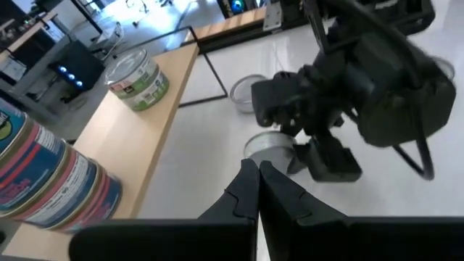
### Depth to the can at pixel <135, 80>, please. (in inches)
approximately 13.8 inches

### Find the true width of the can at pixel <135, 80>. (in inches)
approximately 3.1 inches

